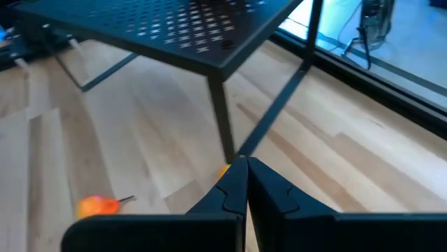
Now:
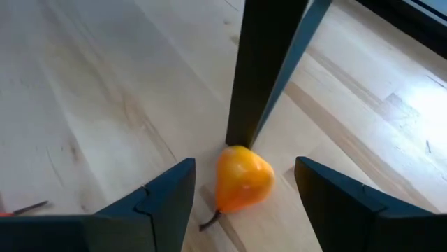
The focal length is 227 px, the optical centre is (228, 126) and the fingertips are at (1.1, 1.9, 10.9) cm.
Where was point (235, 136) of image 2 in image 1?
[227, 158]
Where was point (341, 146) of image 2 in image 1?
[299, 167]
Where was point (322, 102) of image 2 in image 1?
[290, 140]
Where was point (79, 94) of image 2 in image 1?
[148, 141]
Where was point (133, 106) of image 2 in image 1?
[177, 147]
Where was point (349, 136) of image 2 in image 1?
[306, 161]
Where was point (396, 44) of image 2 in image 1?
[349, 99]
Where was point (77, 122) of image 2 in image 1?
[148, 156]
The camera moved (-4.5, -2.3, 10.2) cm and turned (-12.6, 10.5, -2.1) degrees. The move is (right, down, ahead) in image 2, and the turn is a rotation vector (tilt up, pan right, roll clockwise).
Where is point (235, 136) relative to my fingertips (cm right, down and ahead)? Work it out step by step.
Same point in image 1: (227, 158)
Lens distortion: small
Corrected for the turn = (227, 158) rotated by (12.6, -10.5, 2.1) degrees = (185, 107)
Shift in x = 185 - 235 = -50 px
Pixels from centre = 185 - 228 = -43 px
Depth = (focal length · move right - pixels from centre · move ahead) / shift = (227 · (-4.5) - (-43) · 10.2) / (-50) = (-1021.5 - (-438.6)) / (-50) = -582.9 / (-50) = 11.7 cm
Right of the camera = (x - centre x) · depth / focal length = (235 - 228) · 11.7 / 227 = 0.4 cm
Down from the camera = (y - centre y) · depth / focal length = (136 - 126) · 11.7 / 227 = 0.5 cm
From the fingertips = (right, down, depth) - fingertips = (0.4, 0.5, 11.7) - (1.1, 1.9, 10.9) = (-0.7, -1.4, 0.8) cm
Between the fingers? maybe
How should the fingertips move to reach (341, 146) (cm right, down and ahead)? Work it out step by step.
Same point in image 1: (299, 167)
Lens distortion: small
Corrected for the turn = (299, 167) rotated by (12.6, -10.5, 2.1) degrees = (254, 118)
Shift in x = 254 - 341 = -87 px
Pixels from centre = 254 - 228 = 26 px
Depth = (focal length · move right - pixels from centre · move ahead) / shift = (227 · (-4.5) - 26 · 10.2) / (-87) = (-1021.5 - 265.2) / (-87) = -1286.7 / (-87) = 14.8 cm
Right of the camera = (x - centre x) · depth / focal length = (341 - 228) · 14.8 / 227 = 7.4 cm
Down from the camera = (y - centre y) · depth / focal length = (146 - 126) · 14.8 / 227 = 1.3 cm
From the fingertips = (right, down, depth) - fingertips = (7.4, 1.3, 14.8) - (1.1, 1.9, 10.9) = (6.3, -0.6, 3.9) cm
Between the fingers? no
